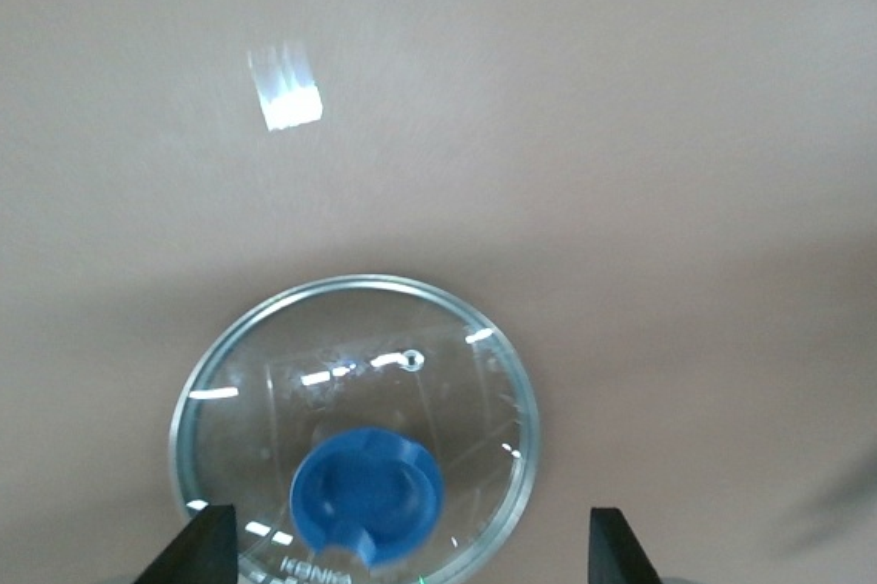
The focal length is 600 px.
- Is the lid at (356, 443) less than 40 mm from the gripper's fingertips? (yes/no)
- No.
